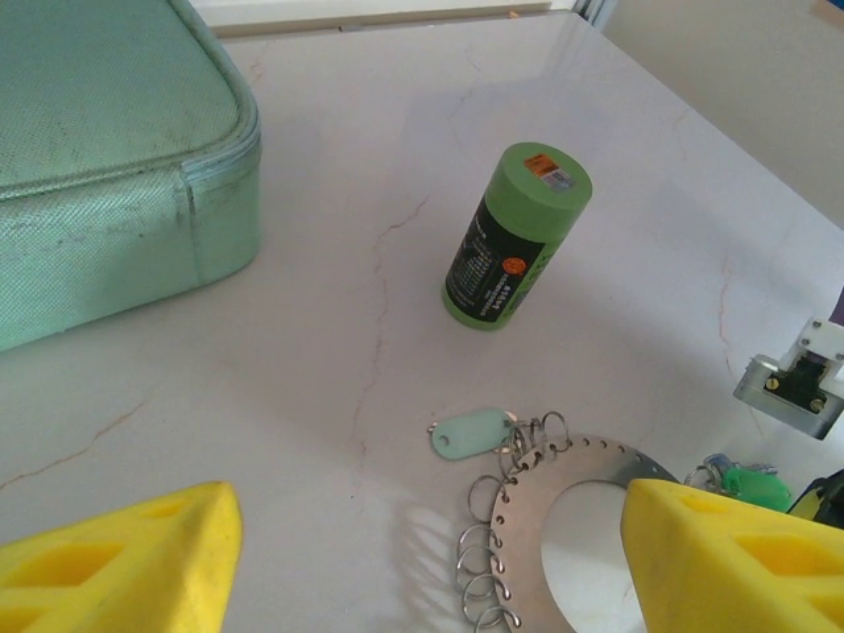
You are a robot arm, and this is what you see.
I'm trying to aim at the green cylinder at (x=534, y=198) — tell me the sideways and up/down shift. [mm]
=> 50 right, then 16 up
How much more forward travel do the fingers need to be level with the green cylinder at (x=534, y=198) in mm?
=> 176
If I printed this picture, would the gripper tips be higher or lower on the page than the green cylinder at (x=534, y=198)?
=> lower
